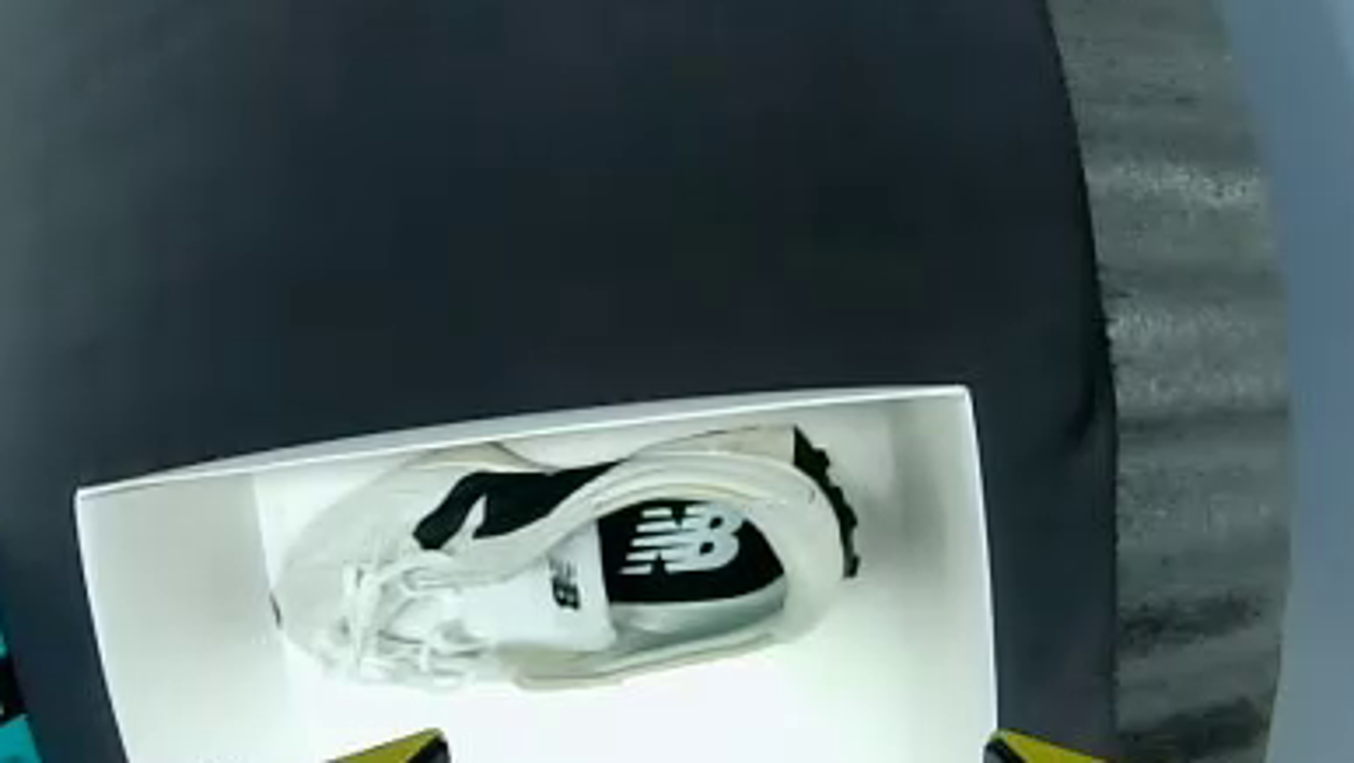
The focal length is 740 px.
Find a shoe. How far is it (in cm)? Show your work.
Location: (484, 561)
Edges: (558, 469), (571, 685)
Size in pixels = sqrt((571 - 558)^2 + (685 - 469)^2) = 216 px
True size ≈ 8.9 cm
Distance = focal length * true size / size in pixels = 740 * 8.9 / 216 = 30.5 cm
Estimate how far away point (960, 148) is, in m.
0.333
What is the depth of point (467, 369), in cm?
36.5
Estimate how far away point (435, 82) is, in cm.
35.1
